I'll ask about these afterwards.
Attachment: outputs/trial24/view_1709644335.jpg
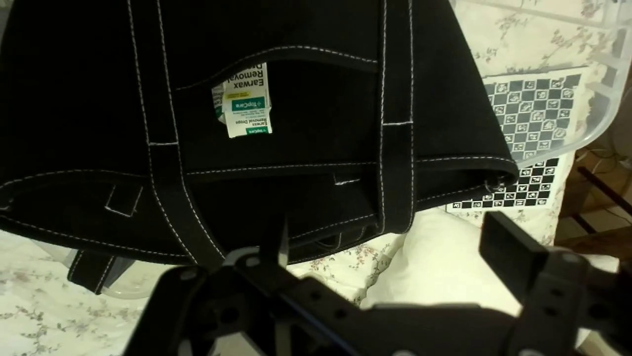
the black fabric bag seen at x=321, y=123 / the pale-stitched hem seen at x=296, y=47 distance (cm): 7
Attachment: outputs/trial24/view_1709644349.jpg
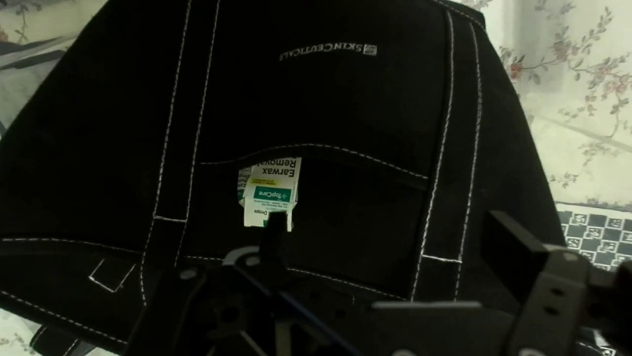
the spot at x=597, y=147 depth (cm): 44
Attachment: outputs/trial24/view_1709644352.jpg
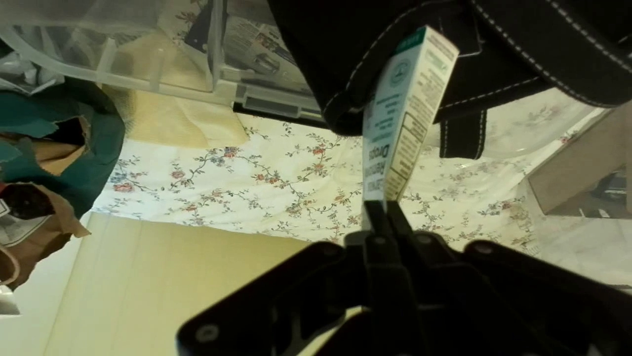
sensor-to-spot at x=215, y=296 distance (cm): 93
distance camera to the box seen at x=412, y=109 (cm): 16
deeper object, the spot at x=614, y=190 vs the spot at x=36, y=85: spot at x=614, y=190
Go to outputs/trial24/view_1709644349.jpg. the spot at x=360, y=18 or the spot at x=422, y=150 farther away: spot at x=360, y=18
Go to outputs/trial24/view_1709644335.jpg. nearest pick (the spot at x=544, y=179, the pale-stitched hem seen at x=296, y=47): pale-stitched hem seen at x=296, y=47
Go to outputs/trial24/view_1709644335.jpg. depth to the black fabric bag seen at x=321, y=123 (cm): 34
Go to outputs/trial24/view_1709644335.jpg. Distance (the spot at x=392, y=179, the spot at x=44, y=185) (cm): 26
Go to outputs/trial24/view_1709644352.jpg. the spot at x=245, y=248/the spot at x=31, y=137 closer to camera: spot at x=31, y=137
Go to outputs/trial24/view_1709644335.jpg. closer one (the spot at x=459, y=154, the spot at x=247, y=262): spot at x=247, y=262
